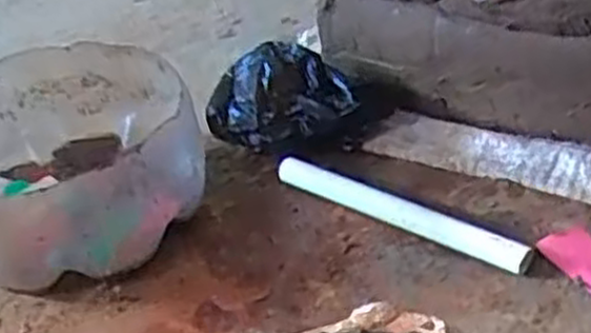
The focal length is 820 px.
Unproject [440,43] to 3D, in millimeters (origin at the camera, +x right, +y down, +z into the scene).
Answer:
(142, -120, 803)

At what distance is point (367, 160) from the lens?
842 mm

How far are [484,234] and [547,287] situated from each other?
0.077 metres

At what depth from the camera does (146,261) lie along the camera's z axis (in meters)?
0.747

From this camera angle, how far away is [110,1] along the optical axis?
1241 millimetres

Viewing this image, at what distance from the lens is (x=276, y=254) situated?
744 millimetres

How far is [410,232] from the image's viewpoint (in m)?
0.750

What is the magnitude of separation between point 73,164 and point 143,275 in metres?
0.177

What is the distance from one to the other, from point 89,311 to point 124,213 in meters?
0.101

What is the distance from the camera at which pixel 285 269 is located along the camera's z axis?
28.69 inches

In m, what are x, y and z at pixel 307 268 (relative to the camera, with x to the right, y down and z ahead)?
(0.012, 0.090, 0.731)

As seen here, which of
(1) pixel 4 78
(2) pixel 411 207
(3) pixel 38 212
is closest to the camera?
(3) pixel 38 212

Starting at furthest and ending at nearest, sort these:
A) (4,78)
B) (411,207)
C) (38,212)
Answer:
(4,78) > (411,207) > (38,212)

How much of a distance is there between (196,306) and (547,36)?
0.395 m

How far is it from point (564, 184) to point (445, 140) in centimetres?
13.5

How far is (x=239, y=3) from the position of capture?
114.7 cm

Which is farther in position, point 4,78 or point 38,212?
point 4,78

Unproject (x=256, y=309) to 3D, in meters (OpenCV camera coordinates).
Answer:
(-0.032, 0.122, 0.709)

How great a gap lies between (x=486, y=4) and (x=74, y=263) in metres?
0.425

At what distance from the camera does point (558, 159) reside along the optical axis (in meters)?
0.788

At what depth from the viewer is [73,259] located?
708 mm

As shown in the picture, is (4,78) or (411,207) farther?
(4,78)
